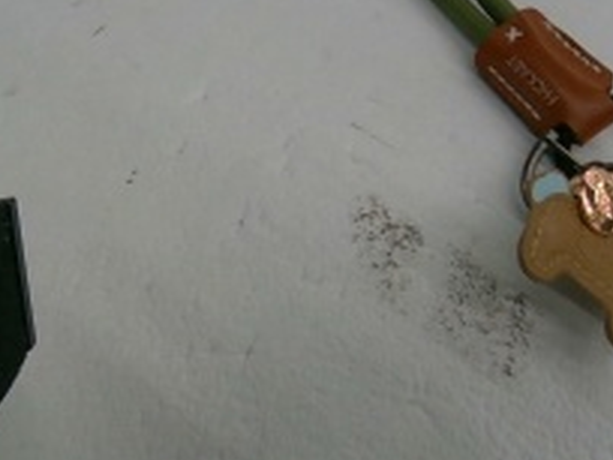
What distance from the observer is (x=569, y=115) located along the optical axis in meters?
0.17

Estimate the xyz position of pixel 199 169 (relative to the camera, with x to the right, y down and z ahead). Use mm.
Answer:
(-29, -16, 173)

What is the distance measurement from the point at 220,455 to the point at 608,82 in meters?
0.13

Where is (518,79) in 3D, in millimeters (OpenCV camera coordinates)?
(58, -41, 180)

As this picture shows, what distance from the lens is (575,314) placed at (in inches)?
6.28

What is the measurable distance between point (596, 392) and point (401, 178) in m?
0.07

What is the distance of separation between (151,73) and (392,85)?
0.07m

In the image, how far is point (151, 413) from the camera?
14.4cm

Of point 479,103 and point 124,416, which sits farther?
point 479,103

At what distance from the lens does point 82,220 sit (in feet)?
0.54

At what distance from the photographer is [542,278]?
144mm

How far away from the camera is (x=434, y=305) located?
0.522 feet

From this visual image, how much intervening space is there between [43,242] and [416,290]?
3.68 inches

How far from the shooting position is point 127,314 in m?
0.15

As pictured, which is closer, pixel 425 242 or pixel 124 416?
pixel 124 416

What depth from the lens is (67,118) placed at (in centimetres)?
17.9

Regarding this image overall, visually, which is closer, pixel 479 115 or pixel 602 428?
pixel 602 428

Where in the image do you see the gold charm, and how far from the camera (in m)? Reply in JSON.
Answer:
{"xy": [590, 248], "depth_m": 0.148}
